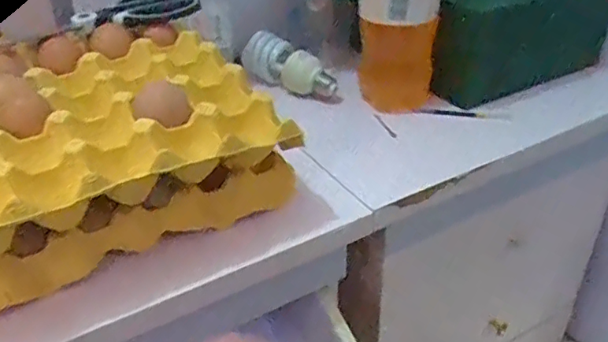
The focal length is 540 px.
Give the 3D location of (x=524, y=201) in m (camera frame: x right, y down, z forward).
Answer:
(0.249, 0.034, 0.611)

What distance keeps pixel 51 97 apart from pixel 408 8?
37.1 centimetres

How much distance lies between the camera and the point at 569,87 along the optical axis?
779 mm

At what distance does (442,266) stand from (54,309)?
0.510 meters

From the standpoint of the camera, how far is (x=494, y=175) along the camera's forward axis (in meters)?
0.587

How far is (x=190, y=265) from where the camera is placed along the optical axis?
0.455 metres

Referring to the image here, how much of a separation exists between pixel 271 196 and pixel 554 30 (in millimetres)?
436

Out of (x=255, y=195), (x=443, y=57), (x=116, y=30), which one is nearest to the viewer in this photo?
(x=255, y=195)

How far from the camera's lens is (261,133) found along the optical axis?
431mm

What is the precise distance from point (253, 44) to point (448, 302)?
46.0cm

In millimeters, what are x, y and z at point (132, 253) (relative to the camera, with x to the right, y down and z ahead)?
(-140, 67, 443)

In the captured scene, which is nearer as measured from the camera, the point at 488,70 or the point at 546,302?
the point at 546,302

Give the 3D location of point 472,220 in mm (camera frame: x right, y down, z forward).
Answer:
(207, 60, 664)

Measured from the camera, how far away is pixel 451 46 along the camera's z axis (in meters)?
0.846

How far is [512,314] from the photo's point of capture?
774mm

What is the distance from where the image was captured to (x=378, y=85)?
72.1cm

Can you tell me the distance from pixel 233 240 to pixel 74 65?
21.8 centimetres

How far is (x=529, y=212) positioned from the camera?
62.5 cm

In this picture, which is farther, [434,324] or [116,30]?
[434,324]

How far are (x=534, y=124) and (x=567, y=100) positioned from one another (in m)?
0.064

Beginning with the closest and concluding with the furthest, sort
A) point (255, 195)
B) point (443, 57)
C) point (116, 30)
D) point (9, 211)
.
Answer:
point (9, 211) → point (255, 195) → point (116, 30) → point (443, 57)

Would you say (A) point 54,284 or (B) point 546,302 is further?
(B) point 546,302

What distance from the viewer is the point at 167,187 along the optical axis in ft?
1.476
